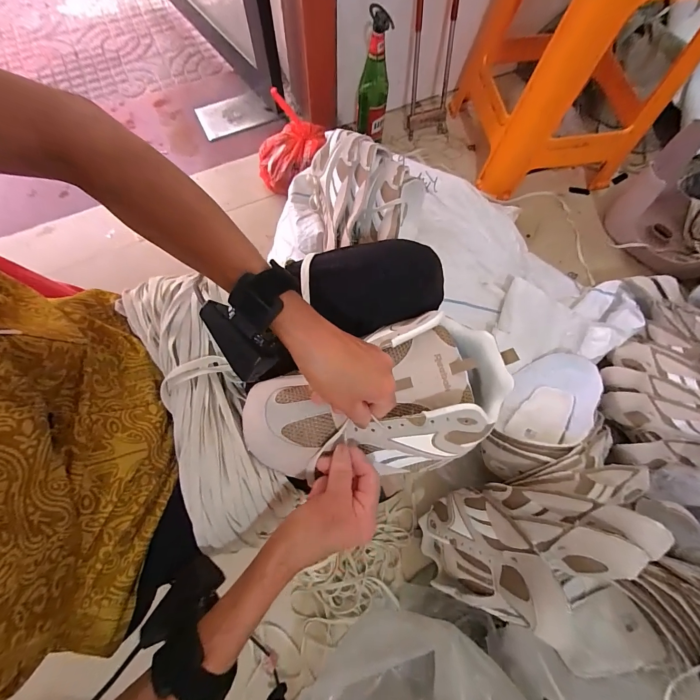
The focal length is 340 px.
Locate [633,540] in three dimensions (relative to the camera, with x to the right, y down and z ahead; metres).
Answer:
(0.372, 0.250, 0.444)

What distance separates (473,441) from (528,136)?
772mm

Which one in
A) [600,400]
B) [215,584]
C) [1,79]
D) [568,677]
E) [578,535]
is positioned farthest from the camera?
[600,400]

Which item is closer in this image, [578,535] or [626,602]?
[578,535]

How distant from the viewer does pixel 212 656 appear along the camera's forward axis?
24.0 centimetres

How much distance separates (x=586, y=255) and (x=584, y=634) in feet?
2.741

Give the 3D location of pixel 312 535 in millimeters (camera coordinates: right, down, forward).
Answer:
(-30, 146, 266)

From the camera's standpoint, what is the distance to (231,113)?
894mm

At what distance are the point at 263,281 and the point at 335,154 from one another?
481mm

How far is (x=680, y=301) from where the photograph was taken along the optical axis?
66.1cm

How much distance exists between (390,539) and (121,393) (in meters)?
0.538

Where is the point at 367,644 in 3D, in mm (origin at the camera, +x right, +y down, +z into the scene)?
(22, 374, 430)

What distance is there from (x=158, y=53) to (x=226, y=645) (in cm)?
136.3

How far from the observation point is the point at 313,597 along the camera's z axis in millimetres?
606

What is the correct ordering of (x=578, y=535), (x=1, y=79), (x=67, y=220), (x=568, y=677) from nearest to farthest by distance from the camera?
(x=1, y=79), (x=578, y=535), (x=568, y=677), (x=67, y=220)

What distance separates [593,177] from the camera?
3.012 ft

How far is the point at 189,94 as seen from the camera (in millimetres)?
949

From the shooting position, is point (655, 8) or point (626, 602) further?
point (655, 8)

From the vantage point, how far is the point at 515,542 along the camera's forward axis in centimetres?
48.9

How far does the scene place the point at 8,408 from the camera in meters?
0.207

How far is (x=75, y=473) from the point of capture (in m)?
0.259

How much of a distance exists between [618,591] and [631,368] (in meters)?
0.400

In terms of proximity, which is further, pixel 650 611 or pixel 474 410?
pixel 650 611
